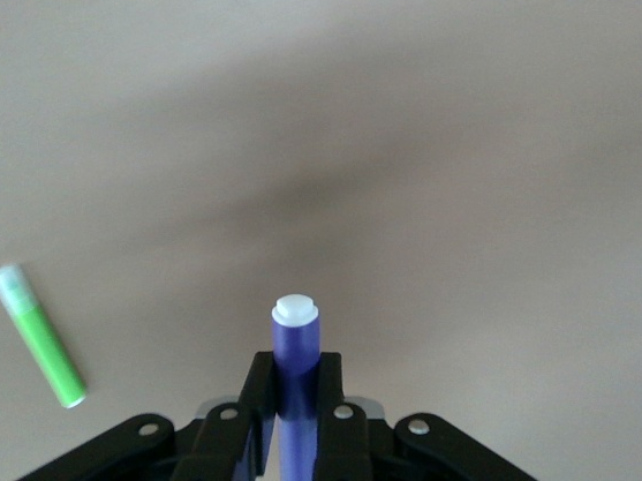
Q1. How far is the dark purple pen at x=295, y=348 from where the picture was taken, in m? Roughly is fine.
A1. 0.14 meters

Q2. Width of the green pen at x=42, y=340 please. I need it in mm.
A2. 24 millimeters

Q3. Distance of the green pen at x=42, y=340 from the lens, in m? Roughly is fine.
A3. 0.33 meters

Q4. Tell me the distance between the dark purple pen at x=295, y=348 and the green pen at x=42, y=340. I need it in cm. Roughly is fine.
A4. 28 centimeters

